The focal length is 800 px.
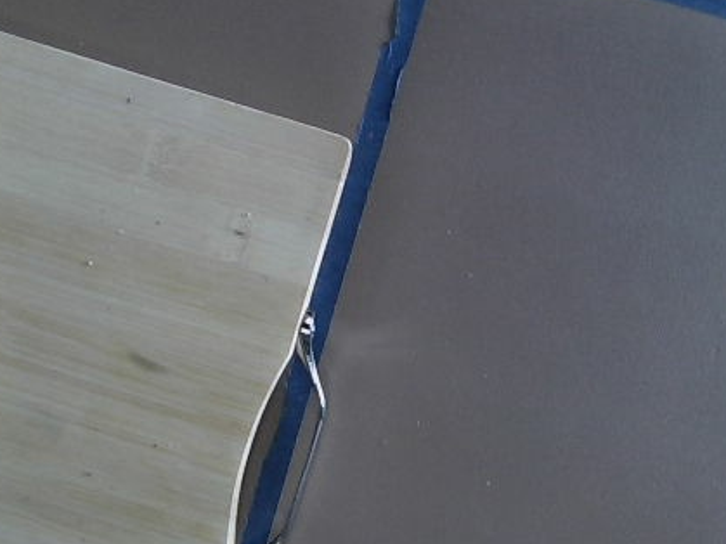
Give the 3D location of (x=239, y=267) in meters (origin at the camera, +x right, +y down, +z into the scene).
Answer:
(-0.045, -0.002, 0.293)

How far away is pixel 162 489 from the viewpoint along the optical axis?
0.297 meters

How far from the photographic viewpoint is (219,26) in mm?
300

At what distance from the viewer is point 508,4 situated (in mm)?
300

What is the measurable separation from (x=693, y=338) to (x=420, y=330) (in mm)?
103

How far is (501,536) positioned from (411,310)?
0.094m

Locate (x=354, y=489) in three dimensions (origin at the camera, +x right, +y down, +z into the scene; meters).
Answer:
(-0.003, 0.084, 0.307)

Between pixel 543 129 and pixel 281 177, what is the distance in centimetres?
9.8

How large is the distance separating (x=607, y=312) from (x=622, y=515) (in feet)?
0.258

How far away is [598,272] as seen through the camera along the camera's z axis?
0.304m

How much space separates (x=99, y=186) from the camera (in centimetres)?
29.3

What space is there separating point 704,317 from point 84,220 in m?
0.234

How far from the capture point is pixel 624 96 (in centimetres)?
30.1

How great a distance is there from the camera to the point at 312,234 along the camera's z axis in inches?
11.55

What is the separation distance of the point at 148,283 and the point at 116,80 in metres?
0.075

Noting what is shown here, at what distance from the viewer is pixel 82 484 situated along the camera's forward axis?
29.7cm

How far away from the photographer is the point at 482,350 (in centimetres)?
30.5

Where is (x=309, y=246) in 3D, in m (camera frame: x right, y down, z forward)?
(-0.020, -0.009, 0.293)
